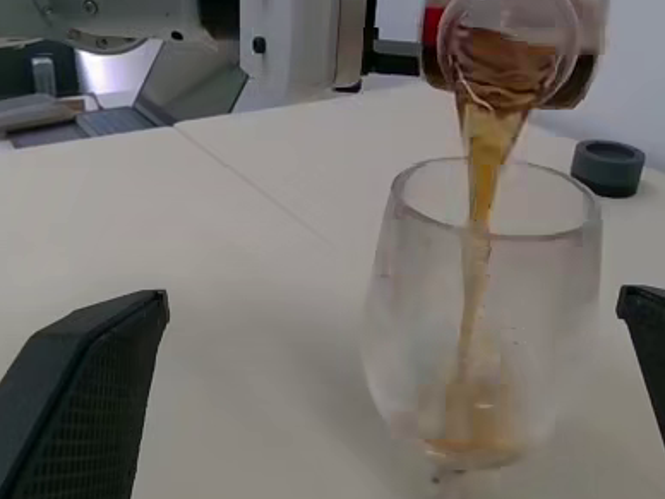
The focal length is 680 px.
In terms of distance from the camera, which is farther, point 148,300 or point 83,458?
point 148,300

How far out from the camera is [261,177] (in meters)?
0.670

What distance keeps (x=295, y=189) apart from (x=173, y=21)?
0.382 m

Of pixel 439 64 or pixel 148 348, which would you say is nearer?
pixel 148 348

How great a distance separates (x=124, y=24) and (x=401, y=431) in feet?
0.625

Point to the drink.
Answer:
[482,222]

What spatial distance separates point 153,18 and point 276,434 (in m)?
0.211

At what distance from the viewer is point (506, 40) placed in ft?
0.650

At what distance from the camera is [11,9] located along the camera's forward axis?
0.874 ft

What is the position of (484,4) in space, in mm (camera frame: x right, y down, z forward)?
(44, -71, 195)

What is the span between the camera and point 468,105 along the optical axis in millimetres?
209

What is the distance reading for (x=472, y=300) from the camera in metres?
0.195

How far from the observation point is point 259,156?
718mm

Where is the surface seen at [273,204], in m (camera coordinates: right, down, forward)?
(-0.054, -0.040, 0.612)

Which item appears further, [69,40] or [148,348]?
[69,40]

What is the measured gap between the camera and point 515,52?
0.199 m

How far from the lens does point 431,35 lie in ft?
0.673

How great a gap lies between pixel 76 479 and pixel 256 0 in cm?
20.1
